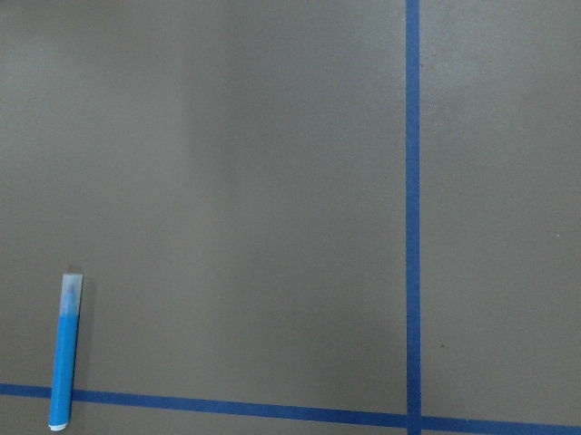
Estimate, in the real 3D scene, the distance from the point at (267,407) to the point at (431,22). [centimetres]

Roughly 33.1 cm in a straight line.

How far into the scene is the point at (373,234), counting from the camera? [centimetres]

Around 32.6 cm.

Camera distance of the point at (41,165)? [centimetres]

Looks like 38.6 cm.

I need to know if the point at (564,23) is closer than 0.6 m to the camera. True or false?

true

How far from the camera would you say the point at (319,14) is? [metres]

Close to 0.345 m.

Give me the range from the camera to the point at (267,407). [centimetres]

Estimated at 33.3 cm.

